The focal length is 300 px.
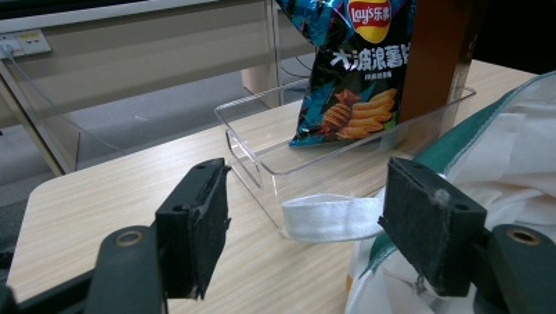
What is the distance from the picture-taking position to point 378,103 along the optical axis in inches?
13.12

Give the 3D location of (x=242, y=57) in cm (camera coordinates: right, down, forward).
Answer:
(-18.6, -52.5, 158.2)

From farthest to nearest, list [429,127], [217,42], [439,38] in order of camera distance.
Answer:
1. [217,42]
2. [429,127]
3. [439,38]

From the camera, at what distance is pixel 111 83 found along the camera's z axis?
4.438 ft

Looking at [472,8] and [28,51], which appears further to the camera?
[28,51]

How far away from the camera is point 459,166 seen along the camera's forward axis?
0.512ft

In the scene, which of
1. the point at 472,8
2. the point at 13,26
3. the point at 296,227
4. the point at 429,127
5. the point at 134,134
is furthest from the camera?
the point at 134,134

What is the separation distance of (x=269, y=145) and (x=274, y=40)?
132.8 centimetres

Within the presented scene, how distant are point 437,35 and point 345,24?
0.088m

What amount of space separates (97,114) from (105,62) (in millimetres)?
905

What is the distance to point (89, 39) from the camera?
1.234 meters

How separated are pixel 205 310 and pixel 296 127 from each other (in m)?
0.266

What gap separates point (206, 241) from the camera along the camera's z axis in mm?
78

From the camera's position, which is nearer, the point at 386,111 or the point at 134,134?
the point at 386,111

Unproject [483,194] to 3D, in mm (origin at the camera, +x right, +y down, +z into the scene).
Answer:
(182, 33, 262)

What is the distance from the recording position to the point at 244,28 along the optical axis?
150.4cm

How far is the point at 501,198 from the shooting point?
26.2 centimetres

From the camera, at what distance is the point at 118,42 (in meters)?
1.287

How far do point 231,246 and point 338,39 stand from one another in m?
0.227

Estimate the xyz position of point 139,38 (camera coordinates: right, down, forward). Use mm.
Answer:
(-609, -522, 1315)

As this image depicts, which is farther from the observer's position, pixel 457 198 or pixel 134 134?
pixel 134 134

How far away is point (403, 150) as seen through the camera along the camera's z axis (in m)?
0.358

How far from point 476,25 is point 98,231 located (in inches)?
16.66
